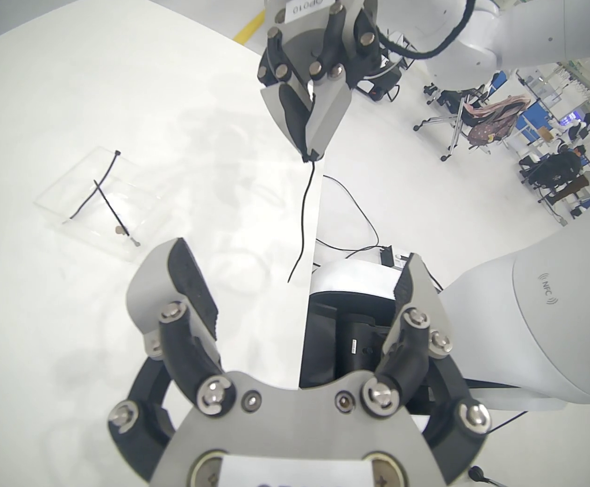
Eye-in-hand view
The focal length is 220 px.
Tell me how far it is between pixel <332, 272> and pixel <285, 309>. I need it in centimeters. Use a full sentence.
Measured in 3D, the distance from pixel <332, 272> to pixel <285, 309> is 45.2 cm.
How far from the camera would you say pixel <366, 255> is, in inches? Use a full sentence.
In camera coordinates, pixel <366, 255> has a depth of 50.8 in.
